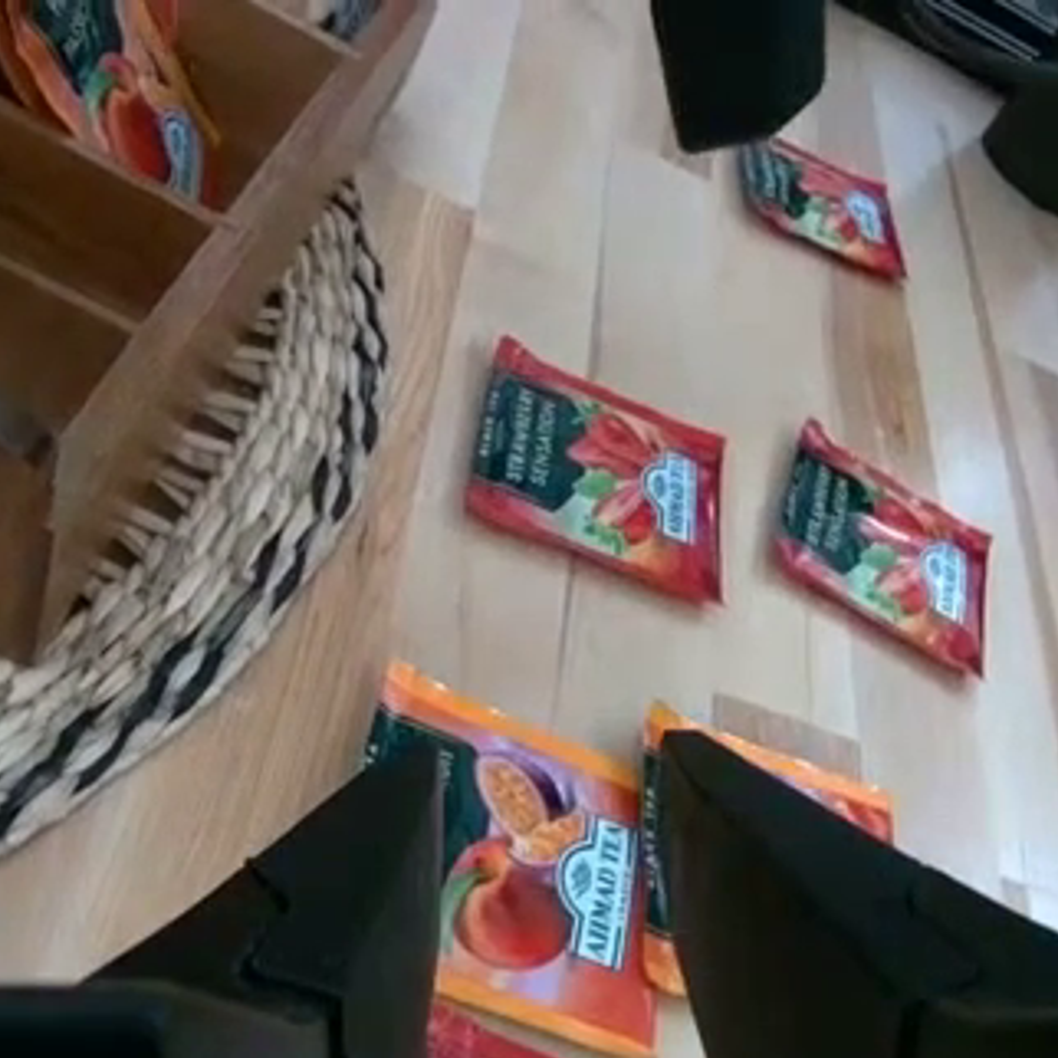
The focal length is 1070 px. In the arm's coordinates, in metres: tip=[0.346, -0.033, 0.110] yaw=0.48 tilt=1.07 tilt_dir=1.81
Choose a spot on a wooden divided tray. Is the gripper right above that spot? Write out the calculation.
Wooden divided tray: at (4, 257)
Spot straight below the gripper: (276, 1054)
Error right in the image ≈ -0.086 m
Error up in the image ≈ 0.152 m
Image right, in the arm's axes = (cos(yaw), sin(yaw)) = (cos(0.48), sin(0.48)) = (0.887, 0.462)
Image up, in the arm's axes = (-sin(yaw), cos(yaw)) = (-0.462, 0.887)
Move = error right · image right + error up · image up = -0.086 · (0.887, 0.462) + 0.152 · (-0.462, 0.887) = (-0.147, 0.095) m
Target = tip + move = (0.346, -0.033) + (-0.147, 0.095) = (0.199, 0.062) m
Distance to move = √((-0.147)² + 0.095²) = 0.175 m
Lined up (within 0.02 m)? 0.175 ≥ 0.02, so no
